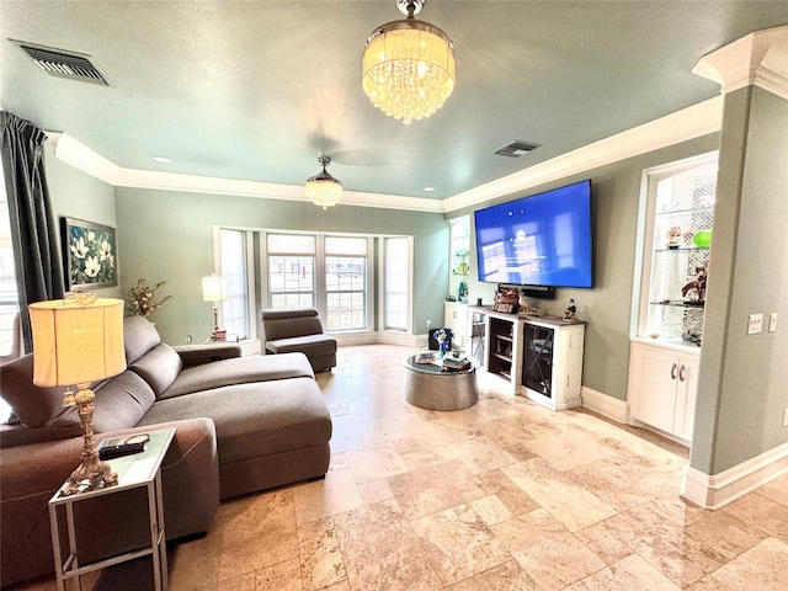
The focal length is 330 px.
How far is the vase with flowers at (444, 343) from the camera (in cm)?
384.2
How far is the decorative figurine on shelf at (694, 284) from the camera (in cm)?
264.5
